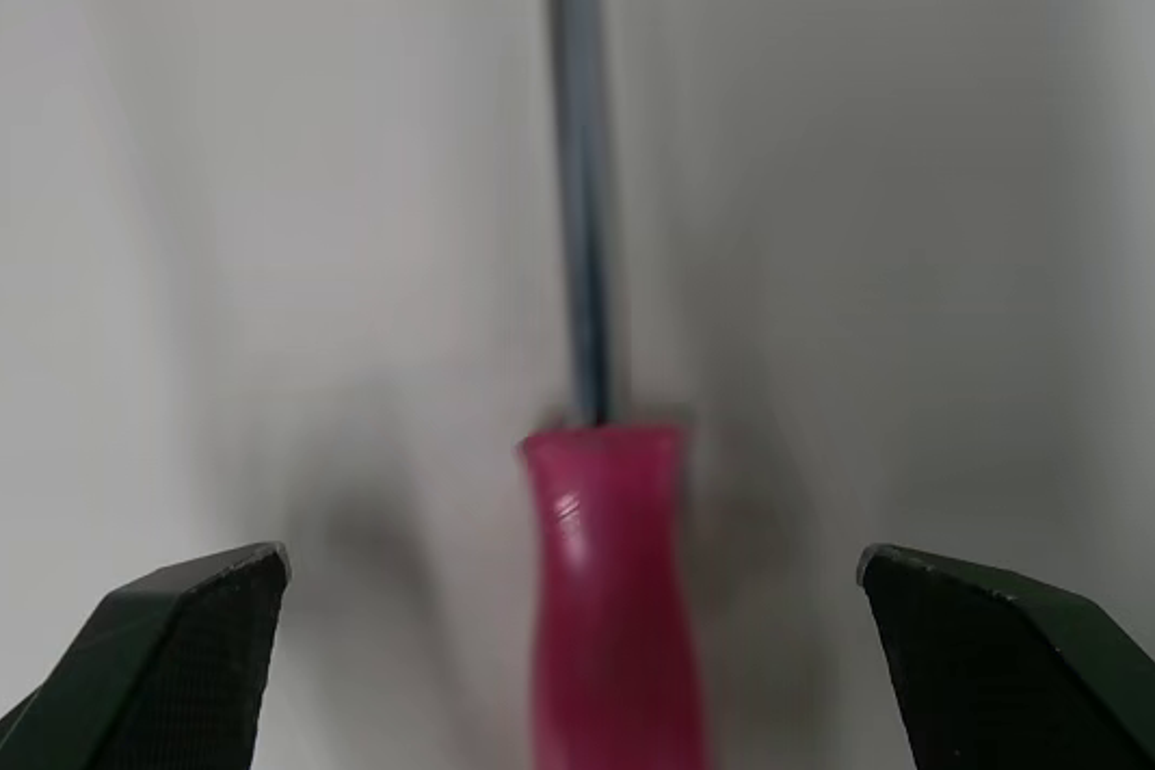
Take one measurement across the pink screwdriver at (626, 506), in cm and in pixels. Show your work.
Actual size ≈ 1.5 cm
Edge pixels: (536, 512), (676, 503)
Apparent size = sqrt((676 - 536)^2 + (512 - 503)^2) = 140 px
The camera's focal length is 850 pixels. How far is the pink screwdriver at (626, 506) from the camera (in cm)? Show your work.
Distance = focal length * actual size / apparent size = 850 * 1.5 / 140 = 9.1 cm
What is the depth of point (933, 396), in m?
0.097
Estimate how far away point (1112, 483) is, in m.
0.098
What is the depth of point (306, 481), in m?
0.099
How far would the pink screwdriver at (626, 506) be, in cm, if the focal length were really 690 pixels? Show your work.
Distance = focal length * actual size / apparent size = 690 * 1.5 / 140 = 7.4 cm
